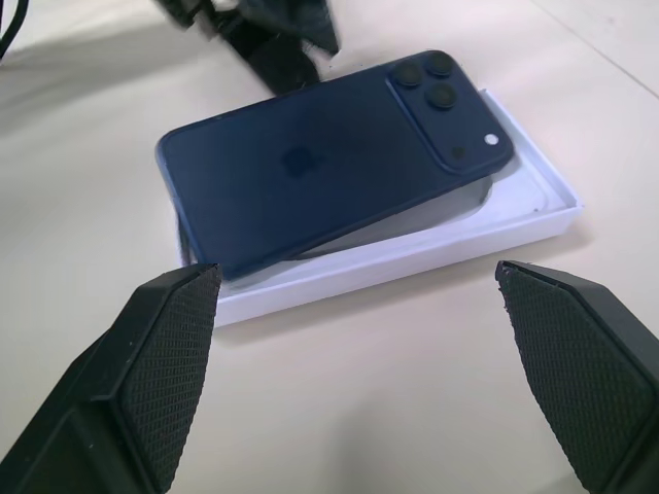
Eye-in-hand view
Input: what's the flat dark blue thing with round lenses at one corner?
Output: it's a smartphone lying with its back facing up.
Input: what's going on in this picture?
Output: a dark blue phone rests at an angle on an open white box on a pale surface, with black gripper fingers in the foreground.
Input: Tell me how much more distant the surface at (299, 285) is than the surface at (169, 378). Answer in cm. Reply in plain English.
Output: Looks like 9.4 centimeters.
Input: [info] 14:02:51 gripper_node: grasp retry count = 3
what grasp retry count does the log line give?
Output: 3 retries
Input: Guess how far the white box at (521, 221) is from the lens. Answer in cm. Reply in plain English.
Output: Estimated at 17.8 centimeters.
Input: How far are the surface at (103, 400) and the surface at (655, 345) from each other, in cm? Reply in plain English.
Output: My estimate is 8.2 centimeters.
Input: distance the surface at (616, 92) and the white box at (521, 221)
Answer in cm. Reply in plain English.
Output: The distance is about 15.0 centimeters.
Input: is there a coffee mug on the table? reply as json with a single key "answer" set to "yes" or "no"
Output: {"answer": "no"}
